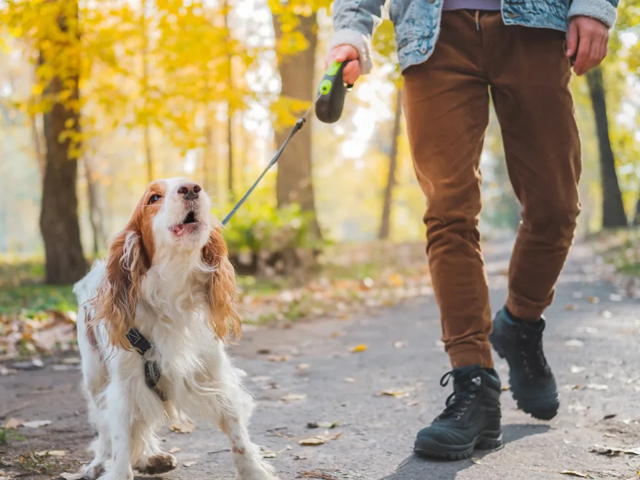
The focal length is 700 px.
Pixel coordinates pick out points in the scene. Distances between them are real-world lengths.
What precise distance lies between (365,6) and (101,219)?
89.7 feet

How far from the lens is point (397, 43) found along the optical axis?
3.14m

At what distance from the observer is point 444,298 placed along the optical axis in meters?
3.00

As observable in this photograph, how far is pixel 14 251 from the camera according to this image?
1116 inches

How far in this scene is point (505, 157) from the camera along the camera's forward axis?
3203mm

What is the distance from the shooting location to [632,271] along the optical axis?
11.3 metres

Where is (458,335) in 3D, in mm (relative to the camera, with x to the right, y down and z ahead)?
(583, 404, 2974)

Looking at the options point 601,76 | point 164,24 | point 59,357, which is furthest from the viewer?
point 601,76

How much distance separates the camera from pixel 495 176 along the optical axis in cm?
5078

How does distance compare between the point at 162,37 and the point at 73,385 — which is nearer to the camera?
the point at 73,385

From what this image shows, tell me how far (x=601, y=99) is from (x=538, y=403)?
19.9 meters

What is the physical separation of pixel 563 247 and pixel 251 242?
28.8 ft

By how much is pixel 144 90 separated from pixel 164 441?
25.3ft

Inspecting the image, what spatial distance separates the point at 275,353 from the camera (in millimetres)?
5723

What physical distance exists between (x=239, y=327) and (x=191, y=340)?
24 centimetres

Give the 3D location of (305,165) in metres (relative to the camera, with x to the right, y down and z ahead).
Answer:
(-0.30, -1.49, 13.88)

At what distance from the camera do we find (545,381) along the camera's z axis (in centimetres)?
332

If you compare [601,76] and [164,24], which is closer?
[164,24]

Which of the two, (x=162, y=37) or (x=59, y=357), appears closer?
(x=59, y=357)

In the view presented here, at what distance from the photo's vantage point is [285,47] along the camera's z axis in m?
9.21

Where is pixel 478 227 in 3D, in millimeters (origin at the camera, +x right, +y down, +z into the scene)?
(689, -57, 3071)

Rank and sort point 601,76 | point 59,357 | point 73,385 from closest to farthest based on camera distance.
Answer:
point 73,385 → point 59,357 → point 601,76

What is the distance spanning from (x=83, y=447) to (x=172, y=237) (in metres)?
1.39
